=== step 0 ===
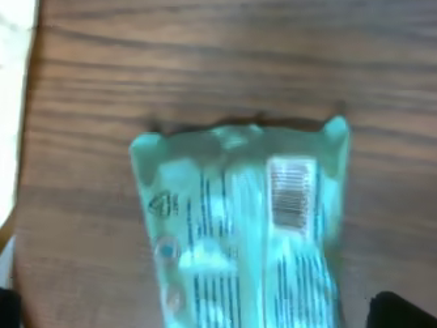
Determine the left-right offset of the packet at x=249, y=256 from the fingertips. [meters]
0.019 m right
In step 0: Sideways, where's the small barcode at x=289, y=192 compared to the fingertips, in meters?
0.033 m right
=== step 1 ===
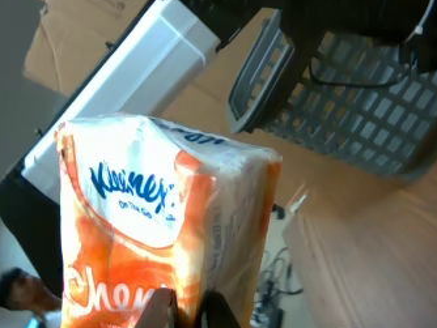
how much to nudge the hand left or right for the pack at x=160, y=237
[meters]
0.007 m left
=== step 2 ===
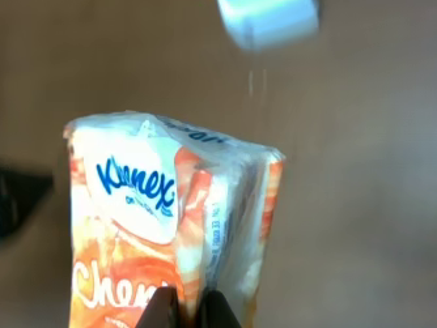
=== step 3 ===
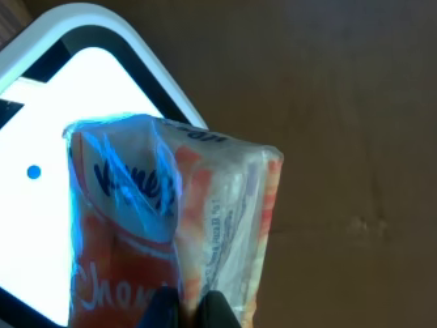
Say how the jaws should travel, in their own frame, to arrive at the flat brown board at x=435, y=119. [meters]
0.097 m right / 0.013 m up / 0.092 m forward
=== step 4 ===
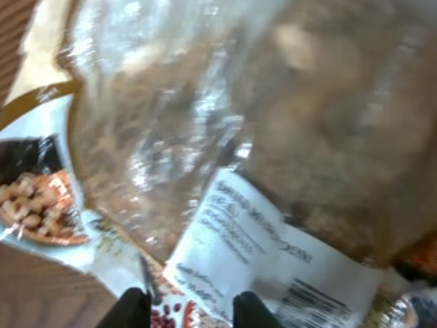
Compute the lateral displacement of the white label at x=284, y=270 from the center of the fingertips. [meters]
0.021 m right
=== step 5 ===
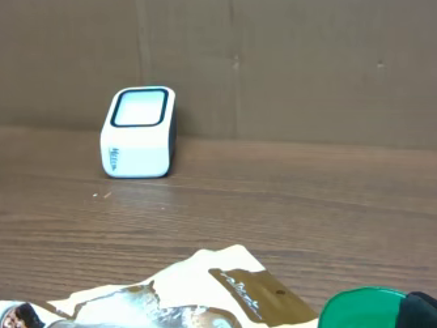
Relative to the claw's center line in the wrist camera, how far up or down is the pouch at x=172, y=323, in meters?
0.164 m down
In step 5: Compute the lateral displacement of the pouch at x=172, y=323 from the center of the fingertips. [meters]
0.018 m left
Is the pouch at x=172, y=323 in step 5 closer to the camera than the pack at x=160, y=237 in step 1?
No
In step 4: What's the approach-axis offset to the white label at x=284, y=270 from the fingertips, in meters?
Approximately 0.008 m
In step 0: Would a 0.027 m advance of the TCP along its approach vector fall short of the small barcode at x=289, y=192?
Yes
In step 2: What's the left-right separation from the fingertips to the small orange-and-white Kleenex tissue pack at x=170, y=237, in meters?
0.005 m left
